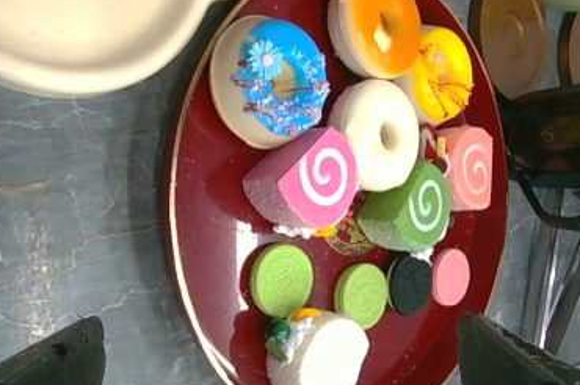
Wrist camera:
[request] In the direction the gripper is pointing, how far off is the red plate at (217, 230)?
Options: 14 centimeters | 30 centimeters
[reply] 14 centimeters
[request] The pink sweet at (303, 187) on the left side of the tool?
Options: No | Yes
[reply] No
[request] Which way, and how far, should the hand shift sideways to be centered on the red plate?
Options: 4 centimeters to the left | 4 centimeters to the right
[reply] 4 centimeters to the left
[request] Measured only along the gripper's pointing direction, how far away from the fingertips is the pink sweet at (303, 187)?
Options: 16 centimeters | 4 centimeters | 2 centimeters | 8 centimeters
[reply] 16 centimeters
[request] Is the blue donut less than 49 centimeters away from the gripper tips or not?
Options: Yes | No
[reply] Yes
